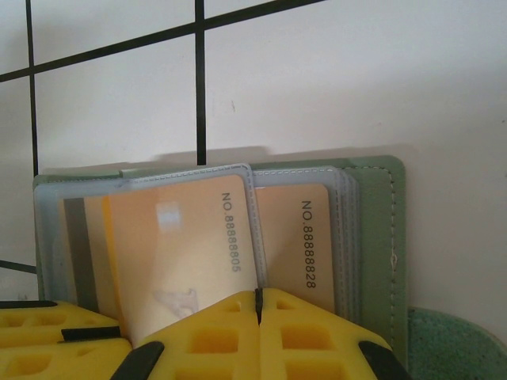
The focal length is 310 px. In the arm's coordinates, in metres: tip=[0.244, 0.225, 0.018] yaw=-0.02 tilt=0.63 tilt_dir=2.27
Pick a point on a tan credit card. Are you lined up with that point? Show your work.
Tan credit card: pixel (293, 210)
Spot straight below the gripper: (273, 297)
Gap right in the image: about 0.011 m
Gap up in the image: about 0.030 m
Image right, in the arm's axes = (cos(yaw), sin(yaw)) = (cos(-0.02), sin(-0.02)) = (1.000, -0.020)
Image up, in the arm's axes = (-sin(yaw), cos(yaw)) = (0.020, 1.000)
Move = gap right * image right + gap up * image up = 0.011 * (1.000, -0.020) + 0.030 * (0.020, 1.000) = (0.012, 0.030) m
New position = tip + move = (0.244, 0.225) + (0.012, 0.030) = (0.256, 0.255) m
Distance to move = sqrt(0.012^2 + 0.030^2) = 0.032 m
Lined up (within 0.02 m)? 0.032 >= 0.02, so no
